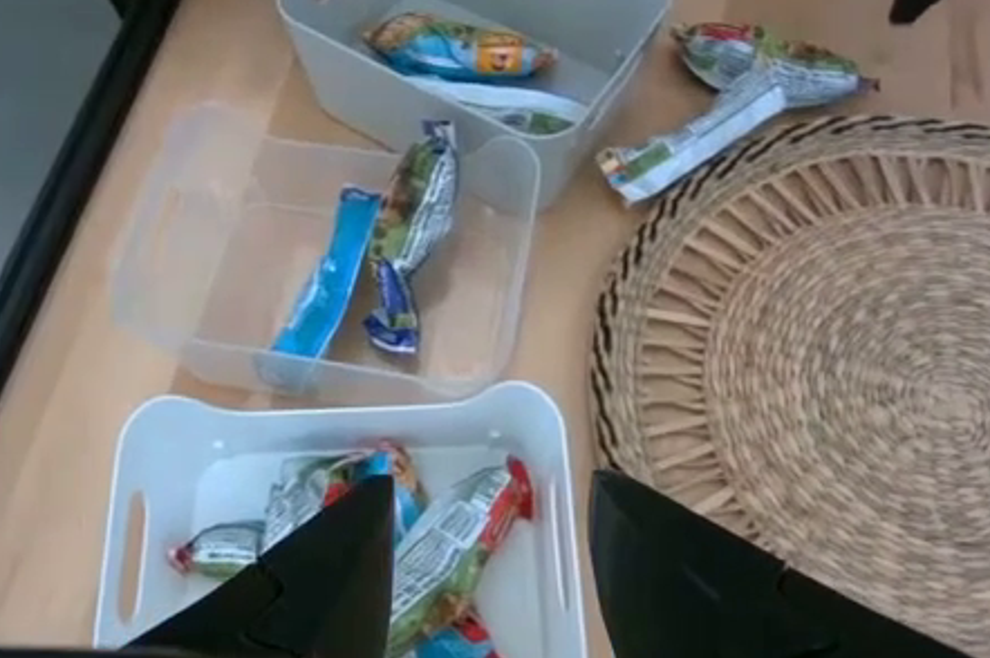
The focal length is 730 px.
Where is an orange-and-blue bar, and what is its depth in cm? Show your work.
Location: (451, 52)
Edge pixels: (364, 33), (549, 66)
Size in the image = √((549 - 364)² + (66 - 33)²) = 188 px
Real size ≈ 12.6 cm
Distance = focal length · real size / size in the image = 730 · 12.6 / 188 = 48.9 cm
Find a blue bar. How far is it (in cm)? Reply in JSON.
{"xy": [319, 283], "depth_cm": 40.8}
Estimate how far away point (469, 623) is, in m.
0.341
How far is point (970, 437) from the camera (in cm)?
37.6
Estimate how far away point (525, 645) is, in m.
0.349
